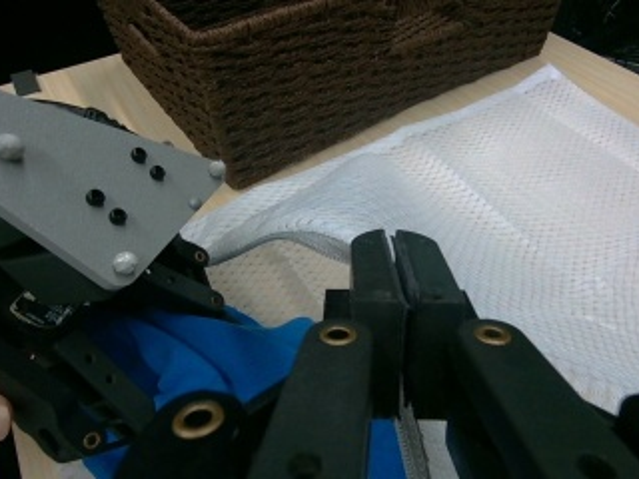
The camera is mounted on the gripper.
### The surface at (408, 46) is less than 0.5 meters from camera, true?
yes

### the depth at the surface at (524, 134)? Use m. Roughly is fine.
0.37 meters

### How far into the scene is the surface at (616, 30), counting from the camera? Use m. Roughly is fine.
1.61 meters

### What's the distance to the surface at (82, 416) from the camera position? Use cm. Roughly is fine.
15 centimeters

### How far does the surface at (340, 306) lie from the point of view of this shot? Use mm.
92 millimeters

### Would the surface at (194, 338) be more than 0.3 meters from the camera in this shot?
no

